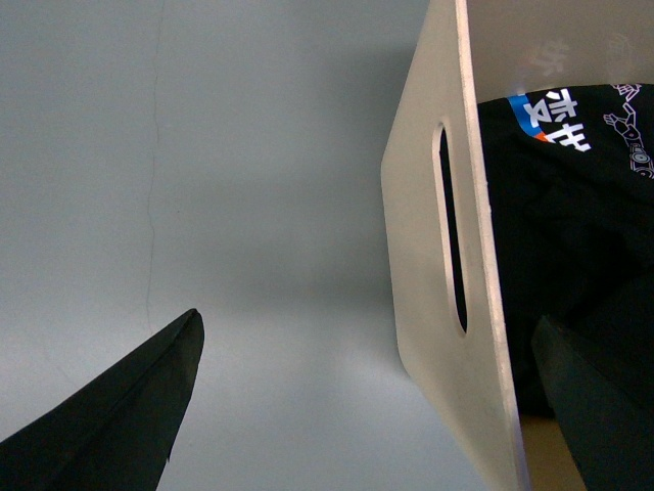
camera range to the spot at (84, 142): 30.9 cm
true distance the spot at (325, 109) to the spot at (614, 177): 21.3 cm
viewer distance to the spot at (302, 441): 28.3 cm
